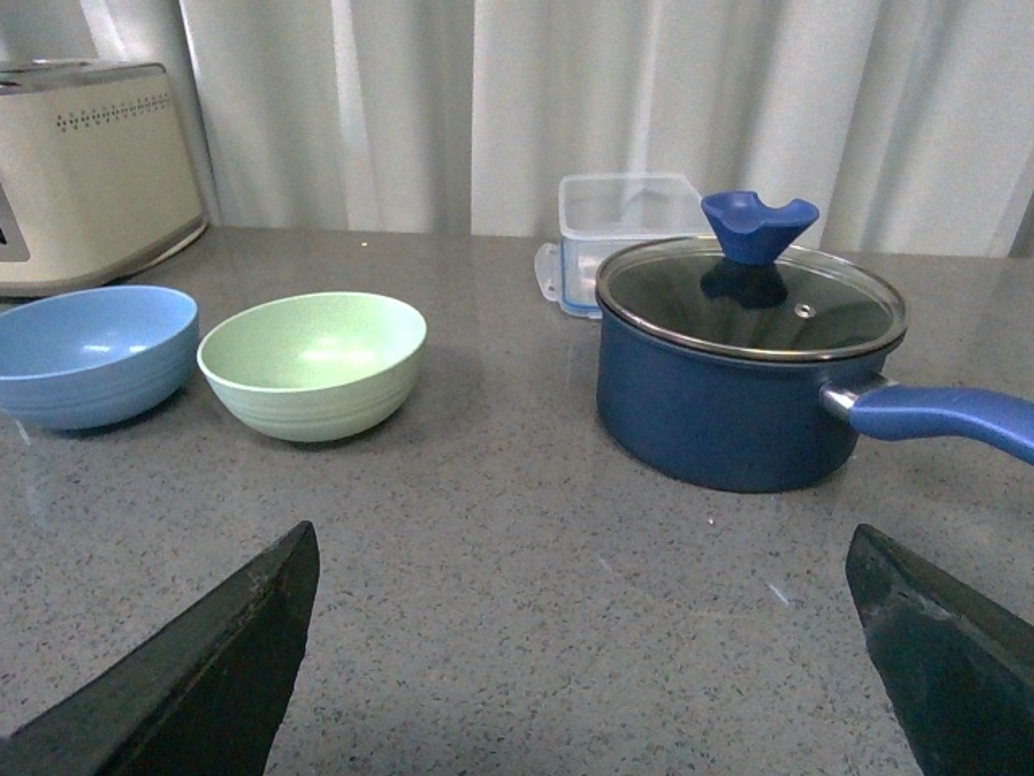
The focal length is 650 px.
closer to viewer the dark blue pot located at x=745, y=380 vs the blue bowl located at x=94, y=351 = the dark blue pot
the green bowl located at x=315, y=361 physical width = 4.8 inches
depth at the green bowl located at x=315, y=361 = 17.1 inches
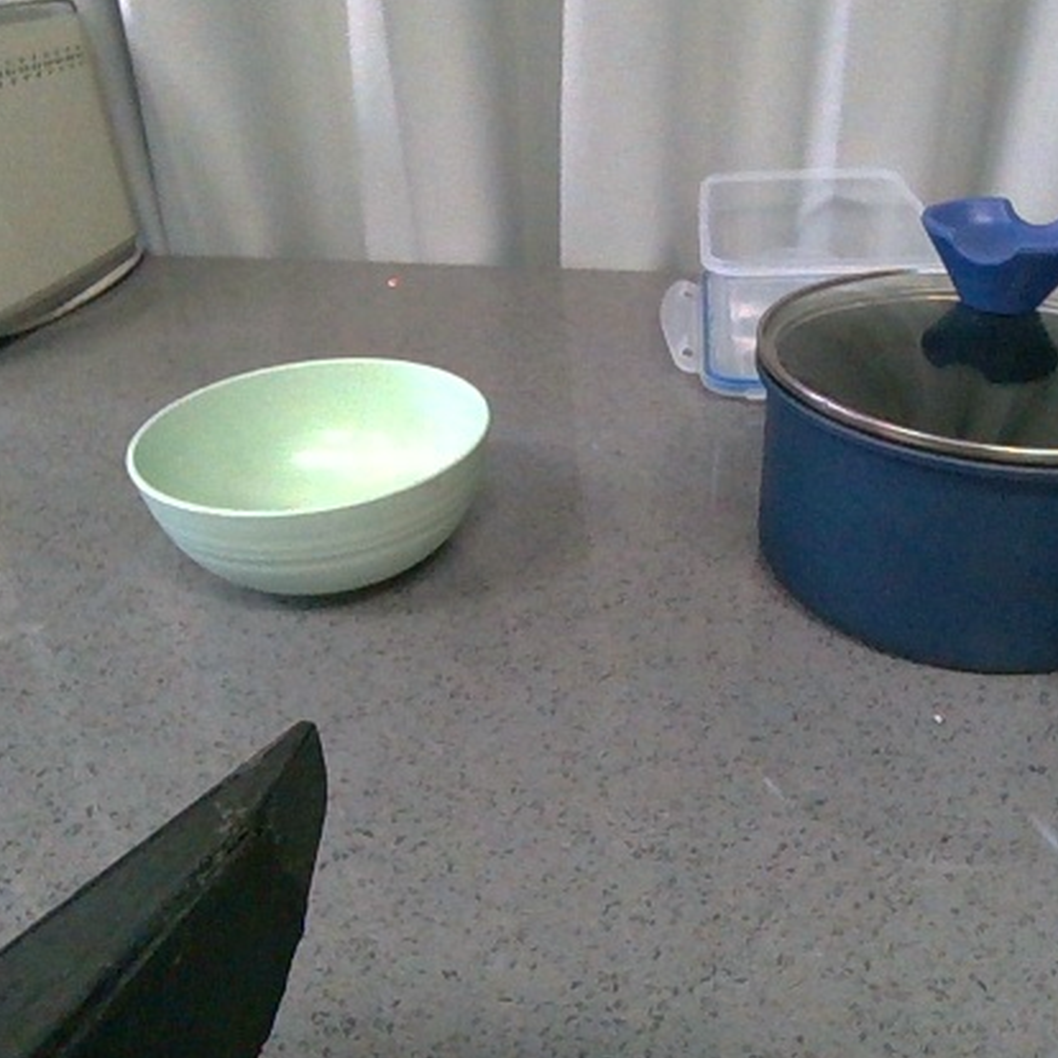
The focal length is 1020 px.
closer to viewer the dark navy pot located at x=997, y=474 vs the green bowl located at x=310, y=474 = the dark navy pot
